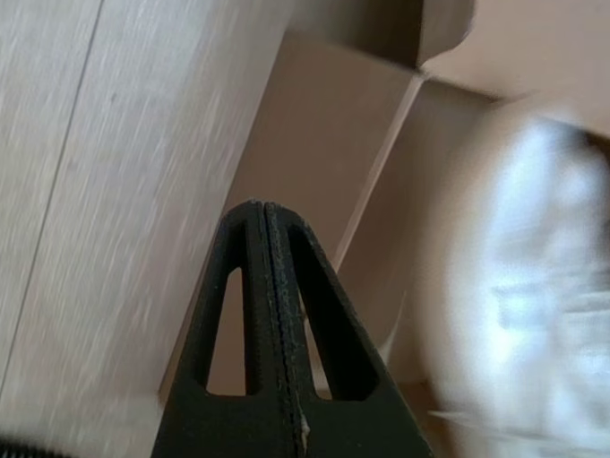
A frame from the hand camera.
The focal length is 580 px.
1. Tell me how far into the scene pixel (x=358, y=148) sits, measured from the camera.
Measured from the camera, pixel (x=358, y=148) is 30.9 centimeters away.
2. Could you check which is nearer to the camera, the box at pixel (x=319, y=123) or pixel (x=21, y=403)?
Between pixel (x=21, y=403) and the box at pixel (x=319, y=123), the nearer to the camera turns out to be the box at pixel (x=319, y=123).
3. Please report the distance between the lens and pixel (x=246, y=168).
In this image, the depth of pixel (x=246, y=168) is roughly 39.5 centimeters.
4. How far do you reckon the box at pixel (x=319, y=123) is from pixel (x=296, y=86)?
The segment joining the box at pixel (x=319, y=123) and pixel (x=296, y=86) has a length of 3.7 centimeters.
5. If I drew a straight line from pixel (x=73, y=15) to pixel (x=4, y=256), how long would it be?
Measured in 3D, the distance from pixel (x=73, y=15) to pixel (x=4, y=256) is 15.3 centimeters.
